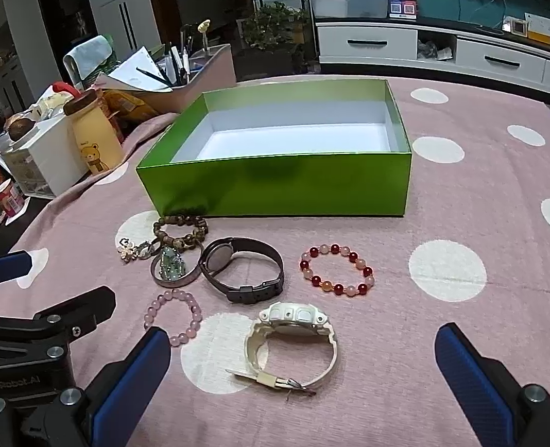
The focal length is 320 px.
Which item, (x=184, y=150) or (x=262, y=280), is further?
(x=184, y=150)

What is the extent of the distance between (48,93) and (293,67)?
1.443m

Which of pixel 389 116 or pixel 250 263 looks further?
pixel 389 116

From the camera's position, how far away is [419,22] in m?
1.420

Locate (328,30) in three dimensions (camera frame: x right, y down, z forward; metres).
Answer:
(0.290, -1.152, 1.618)

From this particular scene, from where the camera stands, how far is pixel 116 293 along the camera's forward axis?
11.38 inches

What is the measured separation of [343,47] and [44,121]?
1700 millimetres

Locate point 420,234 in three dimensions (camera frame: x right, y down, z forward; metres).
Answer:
(0.137, 0.010, 0.277)

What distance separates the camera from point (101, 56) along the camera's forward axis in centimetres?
61.3

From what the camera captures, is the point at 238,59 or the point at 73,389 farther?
the point at 238,59

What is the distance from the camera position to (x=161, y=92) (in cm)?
53.1

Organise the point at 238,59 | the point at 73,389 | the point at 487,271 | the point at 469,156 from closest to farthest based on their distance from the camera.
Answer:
the point at 73,389
the point at 487,271
the point at 469,156
the point at 238,59

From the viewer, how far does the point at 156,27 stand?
2229 mm

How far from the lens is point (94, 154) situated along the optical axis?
45.9cm

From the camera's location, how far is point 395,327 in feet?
0.708

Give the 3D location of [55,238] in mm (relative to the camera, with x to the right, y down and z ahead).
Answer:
(-319, 18, 380)

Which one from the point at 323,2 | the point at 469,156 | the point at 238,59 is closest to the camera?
the point at 469,156

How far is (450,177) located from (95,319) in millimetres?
368

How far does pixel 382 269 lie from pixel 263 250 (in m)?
0.105

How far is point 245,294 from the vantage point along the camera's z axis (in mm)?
245

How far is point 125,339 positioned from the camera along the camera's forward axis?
9.77 inches

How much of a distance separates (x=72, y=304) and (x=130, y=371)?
69 mm

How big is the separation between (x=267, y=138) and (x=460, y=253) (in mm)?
306
